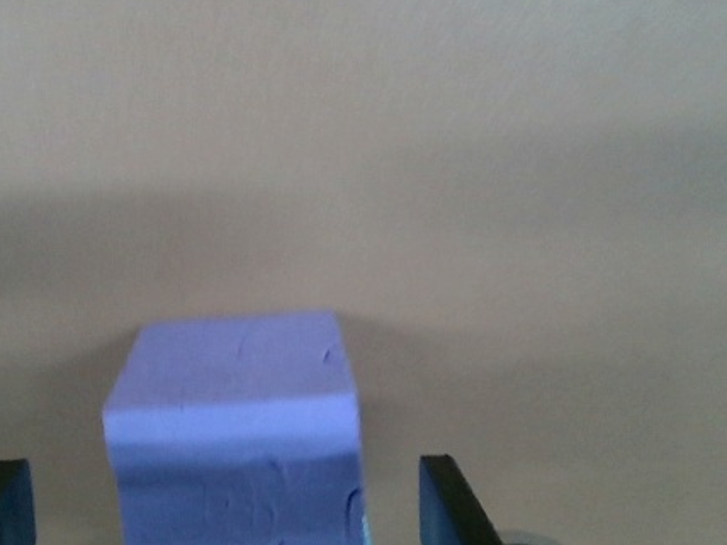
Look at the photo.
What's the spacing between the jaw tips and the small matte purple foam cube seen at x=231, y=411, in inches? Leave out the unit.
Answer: 1.1
